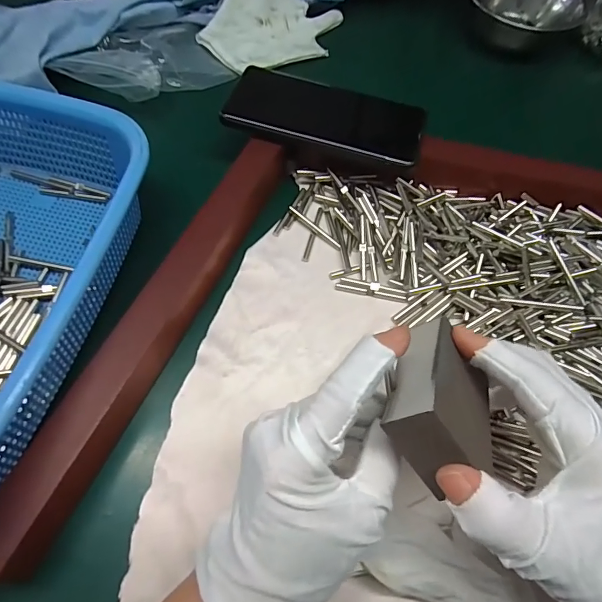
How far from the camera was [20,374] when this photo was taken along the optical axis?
203mm

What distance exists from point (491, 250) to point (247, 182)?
0.624 feet

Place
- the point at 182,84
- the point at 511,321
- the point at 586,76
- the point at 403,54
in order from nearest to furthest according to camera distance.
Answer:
the point at 511,321 → the point at 182,84 → the point at 586,76 → the point at 403,54

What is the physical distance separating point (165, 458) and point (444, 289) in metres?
0.221

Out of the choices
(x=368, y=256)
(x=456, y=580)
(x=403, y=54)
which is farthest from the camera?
(x=403, y=54)

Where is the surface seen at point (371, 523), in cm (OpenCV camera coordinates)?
(2.9, 9.3, 17.9)

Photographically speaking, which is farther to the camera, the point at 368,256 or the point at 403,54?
the point at 403,54

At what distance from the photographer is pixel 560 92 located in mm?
483

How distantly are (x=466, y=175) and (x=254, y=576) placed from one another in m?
0.327

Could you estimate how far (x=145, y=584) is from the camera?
0.748ft

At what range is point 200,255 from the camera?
0.295 metres

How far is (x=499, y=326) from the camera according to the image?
0.297 m

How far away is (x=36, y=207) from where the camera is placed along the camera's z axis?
32.8 centimetres

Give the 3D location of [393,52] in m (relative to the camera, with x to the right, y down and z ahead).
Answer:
(0.120, -0.323, 0.543)

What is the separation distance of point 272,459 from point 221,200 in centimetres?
20.1

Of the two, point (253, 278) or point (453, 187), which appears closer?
point (253, 278)

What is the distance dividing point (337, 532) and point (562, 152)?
1.717 ft

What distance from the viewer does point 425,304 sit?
311mm

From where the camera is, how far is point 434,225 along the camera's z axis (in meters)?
0.335

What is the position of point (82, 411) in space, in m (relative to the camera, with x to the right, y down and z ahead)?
(-0.120, 0.060, 0.232)

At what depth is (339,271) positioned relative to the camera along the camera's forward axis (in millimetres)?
326

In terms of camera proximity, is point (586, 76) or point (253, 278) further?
point (586, 76)

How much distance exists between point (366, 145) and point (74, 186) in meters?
0.243
